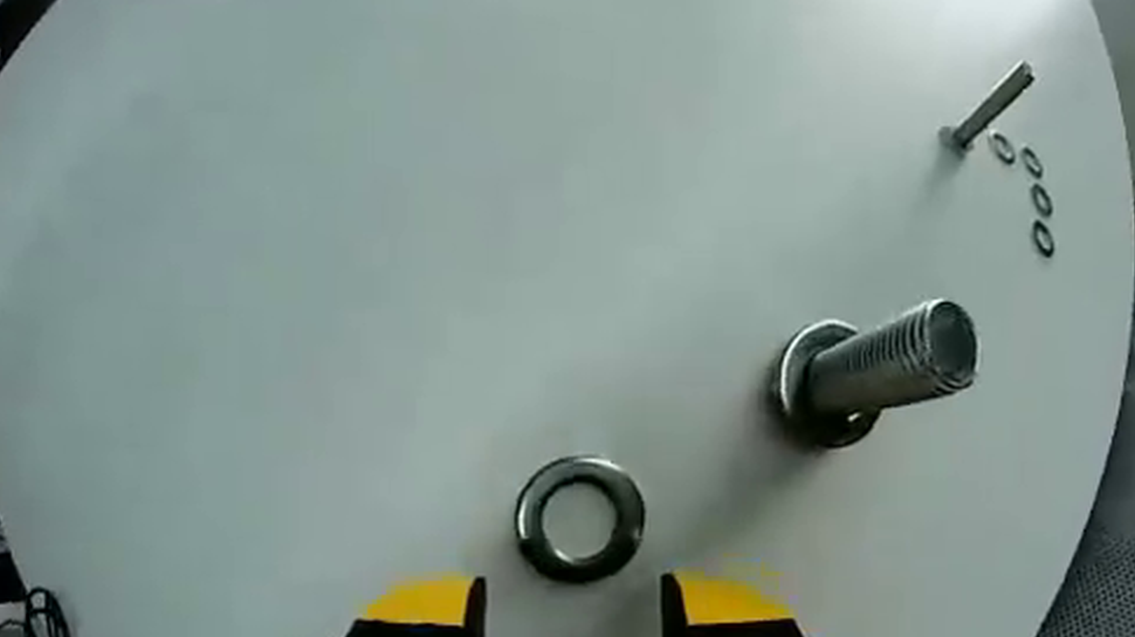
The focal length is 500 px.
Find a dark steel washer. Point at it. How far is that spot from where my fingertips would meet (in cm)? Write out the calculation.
Where the fingertips would meet: at (554, 551), depth ≈ 12.4 cm
Dark steel washer: at (600, 474), depth ≈ 13.9 cm
Forward = object depth − fingertip depth = 13.9 − 12.4 = 1.5 cm
Right of the fingertips ≈ 1.3 cm
Down from the fingertips ≈ -1.8 cm
Distance = √(forward² + right² + down²) = √(1.5² + 1.3² + (-1.8)²) = 2.7 cm
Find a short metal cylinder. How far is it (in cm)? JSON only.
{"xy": [918, 357], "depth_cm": 8.1}
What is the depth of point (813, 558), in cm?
13.4
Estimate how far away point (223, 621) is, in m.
0.130
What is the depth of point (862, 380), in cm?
10.4
